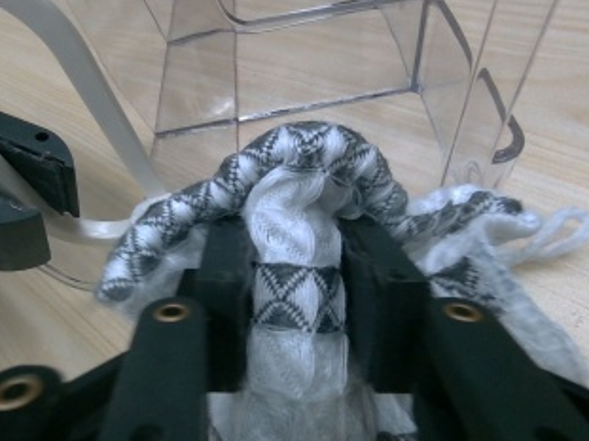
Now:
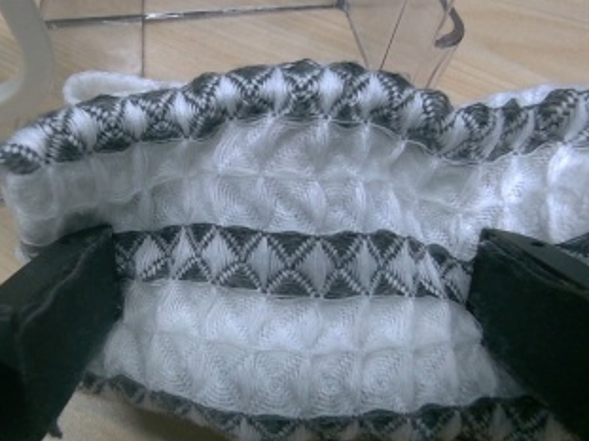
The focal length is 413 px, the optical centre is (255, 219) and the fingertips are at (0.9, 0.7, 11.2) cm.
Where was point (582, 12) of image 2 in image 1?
out of view
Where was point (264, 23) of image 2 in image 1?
[340, 114]
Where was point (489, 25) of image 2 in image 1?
[576, 94]
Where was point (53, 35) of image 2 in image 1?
[166, 143]
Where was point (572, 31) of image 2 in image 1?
out of view
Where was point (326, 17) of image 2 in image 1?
[400, 103]
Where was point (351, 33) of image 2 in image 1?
[426, 117]
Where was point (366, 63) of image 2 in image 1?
[440, 147]
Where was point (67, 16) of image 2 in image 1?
[175, 126]
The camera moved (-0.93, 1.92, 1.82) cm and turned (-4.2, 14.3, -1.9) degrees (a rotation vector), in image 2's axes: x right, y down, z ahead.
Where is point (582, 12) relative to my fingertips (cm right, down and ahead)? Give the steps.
In image 1: out of view, so can't triangulate
Depth by eye ≈ 16.5 cm
Right of the camera ≈ 13.2 cm
Down from the camera ≈ -8.4 cm
From the fingertips = (right, down, depth) - fingertips = (13.2, -8.4, 16.5) - (0.9, 0.7, 11.2) = (12.3, -9.1, 5.3) cm
Between the fingers? no
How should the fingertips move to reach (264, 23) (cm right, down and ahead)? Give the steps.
In image 1: (340, 114)
Lens distortion: small
With the camera's turn undone = (340, 114) rotated by (4.2, -14.3, 1.9) degrees = (240, 85)
Parallax in y = 85 - 23 = 62 px
Pixels from centre = 85 - 219 = -134 px
Depth = (focal length · move down - pixels from centre · move ahead) / parallax = (413 · 1.92 - (-134) · 1.82) / 62 = (792.96 - (-243.88)) / 62 = 1036.84 / 62 = 16.7 cm
Right of the camera = (x - centre x) · depth / focal length = (264 - 255) · 16.7 / 413 = 0.4 cm
Down from the camera = (y - centre y) · depth / focal length = (23 - 219) · 16.7 / 413 = -7.9 cm
From the fingertips = (right, down, depth) - fingertips = (0.4, -7.9, 16.7) - (0.9, 0.7, 11.2) = (-0.5, -8.6, 5.5) cm
Between the fingers? no
